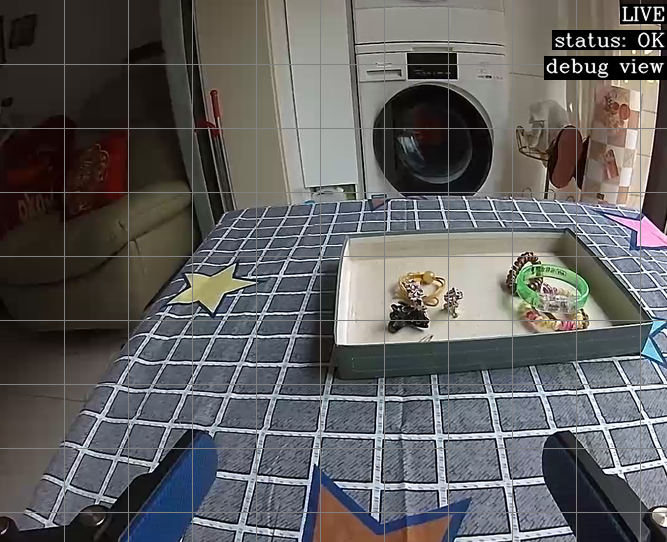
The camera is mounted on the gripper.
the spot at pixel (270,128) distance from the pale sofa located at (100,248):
669 millimeters
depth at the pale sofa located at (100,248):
1063 millimeters
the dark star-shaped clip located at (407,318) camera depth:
353 millimeters
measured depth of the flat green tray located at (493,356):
290 millimeters
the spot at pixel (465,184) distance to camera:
1397 millimeters
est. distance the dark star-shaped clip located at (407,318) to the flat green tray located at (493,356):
90 millimeters
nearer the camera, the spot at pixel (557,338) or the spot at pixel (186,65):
The spot at pixel (557,338)
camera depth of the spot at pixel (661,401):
227 millimeters
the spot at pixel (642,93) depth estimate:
1076 millimeters
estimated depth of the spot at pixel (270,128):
1267 millimeters
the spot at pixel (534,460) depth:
215 millimeters
